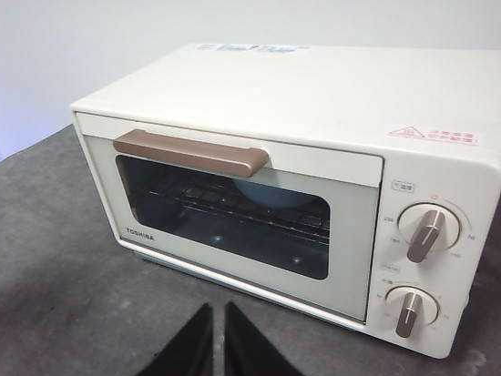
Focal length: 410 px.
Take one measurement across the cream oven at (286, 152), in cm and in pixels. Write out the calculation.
True size ~ 28.1 cm
Opposite edges: (282, 304), (289, 46)
Apparent size = sqrt((289 - 282)**2 + (304 - 46)**2) = 258 px
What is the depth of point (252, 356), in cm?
8.8
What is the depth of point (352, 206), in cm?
29.0
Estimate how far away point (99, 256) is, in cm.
53.4
